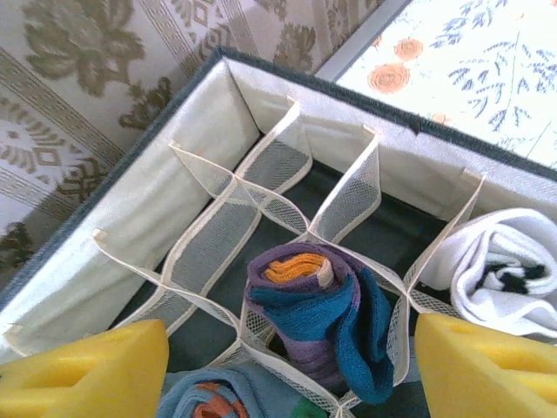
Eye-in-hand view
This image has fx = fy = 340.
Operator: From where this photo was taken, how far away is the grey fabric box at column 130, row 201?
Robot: 23 cm.
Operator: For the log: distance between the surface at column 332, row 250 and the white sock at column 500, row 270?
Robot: 8 cm.
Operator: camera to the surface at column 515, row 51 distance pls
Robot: 31 cm.
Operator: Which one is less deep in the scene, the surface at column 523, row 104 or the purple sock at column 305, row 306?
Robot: The purple sock at column 305, row 306.
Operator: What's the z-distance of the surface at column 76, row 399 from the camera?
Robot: 6 cm.
